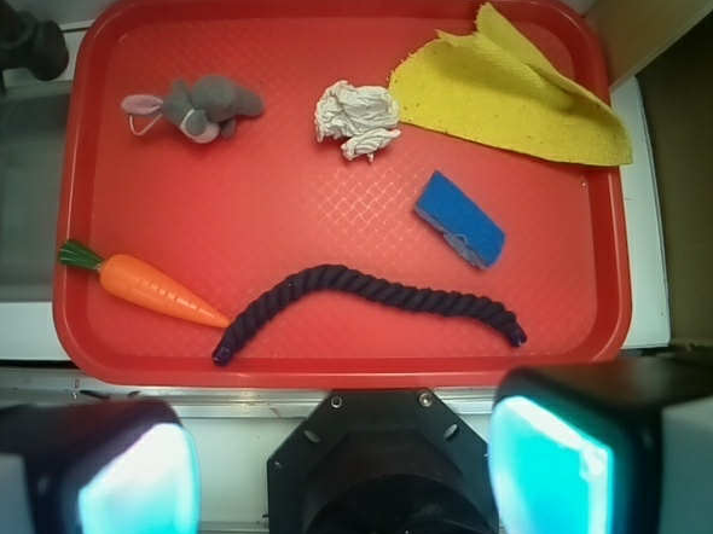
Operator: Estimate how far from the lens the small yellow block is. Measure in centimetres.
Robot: The camera can't see the small yellow block from here.
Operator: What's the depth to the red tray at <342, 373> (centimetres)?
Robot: 26.0cm.
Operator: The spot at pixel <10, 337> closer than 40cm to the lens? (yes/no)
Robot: Yes.
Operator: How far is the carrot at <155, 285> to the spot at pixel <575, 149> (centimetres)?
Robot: 30.9cm.
